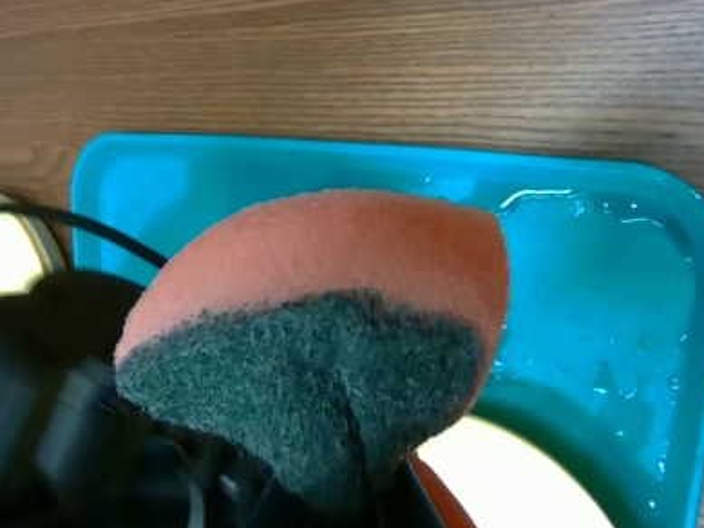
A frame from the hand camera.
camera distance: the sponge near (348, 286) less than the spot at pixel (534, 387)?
yes
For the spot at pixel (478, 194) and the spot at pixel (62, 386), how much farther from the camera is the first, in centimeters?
around 14.0 cm
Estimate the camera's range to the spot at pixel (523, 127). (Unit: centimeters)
around 28.1 cm
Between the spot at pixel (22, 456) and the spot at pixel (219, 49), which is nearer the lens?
the spot at pixel (22, 456)
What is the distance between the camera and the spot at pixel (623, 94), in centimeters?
around 25.8 cm
